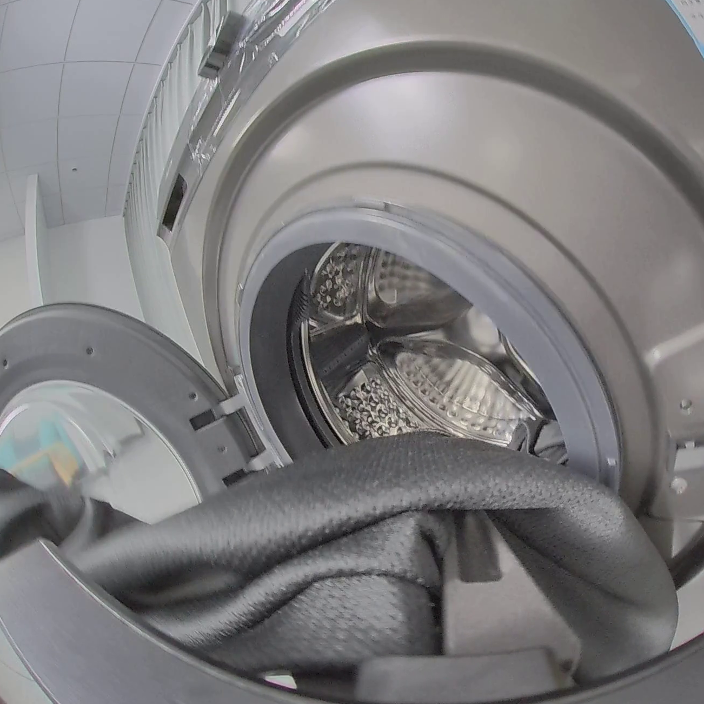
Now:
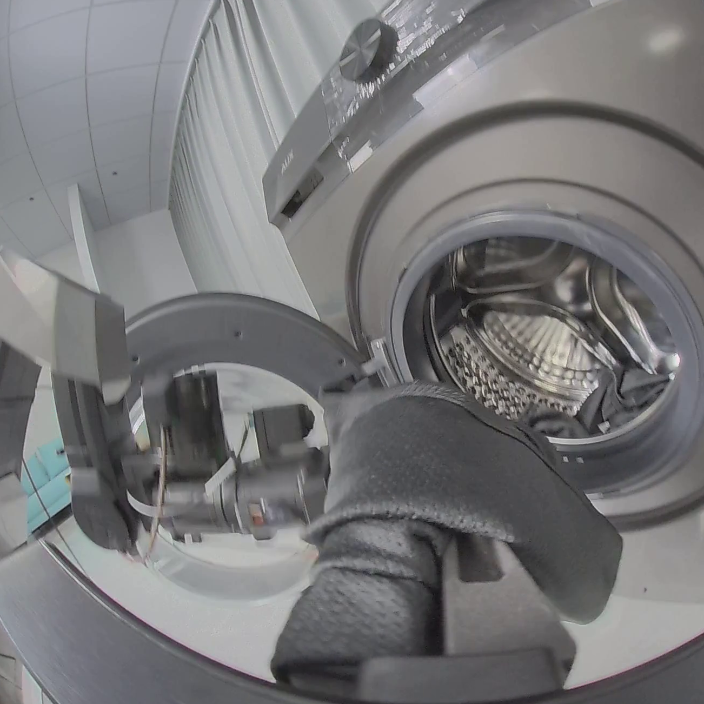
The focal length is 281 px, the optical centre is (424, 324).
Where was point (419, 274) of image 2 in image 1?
[254, 294]
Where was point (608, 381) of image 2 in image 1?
[522, 435]
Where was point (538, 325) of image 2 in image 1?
[452, 368]
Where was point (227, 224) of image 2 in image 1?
hidden
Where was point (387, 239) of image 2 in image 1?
[232, 253]
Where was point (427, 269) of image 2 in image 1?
[262, 288]
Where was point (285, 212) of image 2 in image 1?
[166, 224]
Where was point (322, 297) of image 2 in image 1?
[194, 319]
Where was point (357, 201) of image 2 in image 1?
[206, 210]
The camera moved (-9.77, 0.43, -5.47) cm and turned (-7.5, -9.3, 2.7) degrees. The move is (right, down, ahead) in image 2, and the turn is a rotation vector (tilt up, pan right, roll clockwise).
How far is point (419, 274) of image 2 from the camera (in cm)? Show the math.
Same point in image 1: (254, 294)
Lens distortion: too large to triangulate
Estimated depth ~ 27.2 cm
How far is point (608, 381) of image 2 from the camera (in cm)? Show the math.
Same point in image 1: (522, 435)
Lens distortion: too large to triangulate
Estimated depth ~ 38.1 cm
